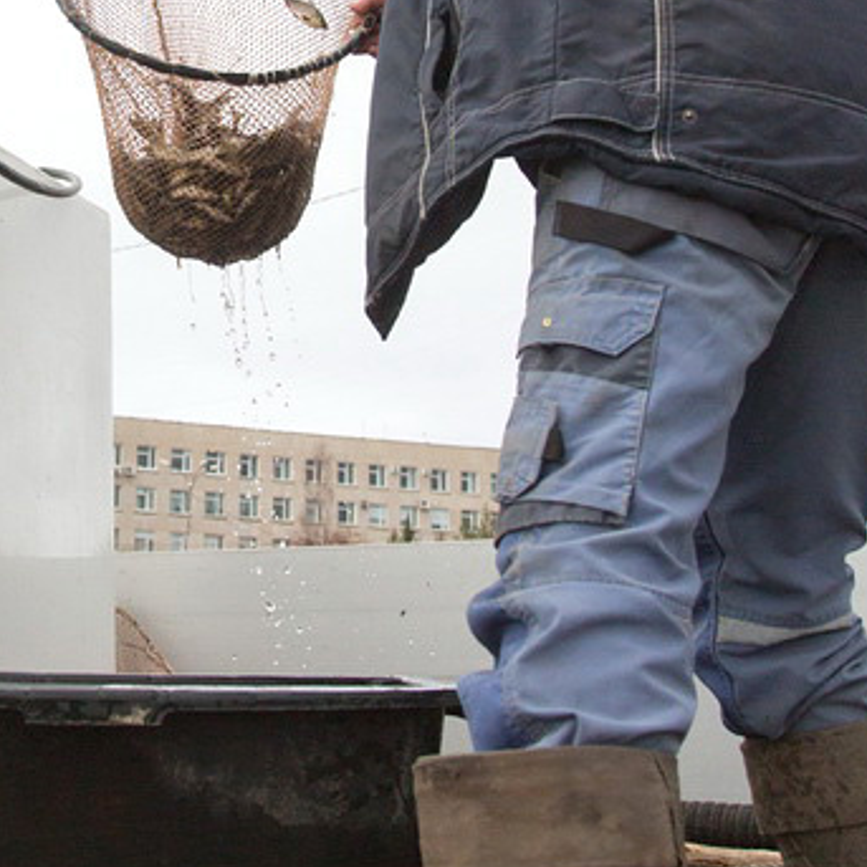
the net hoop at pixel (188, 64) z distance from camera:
3.38 metres
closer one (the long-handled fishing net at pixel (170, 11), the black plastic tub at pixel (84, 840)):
the black plastic tub
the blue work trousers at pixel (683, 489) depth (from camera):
2.15 metres
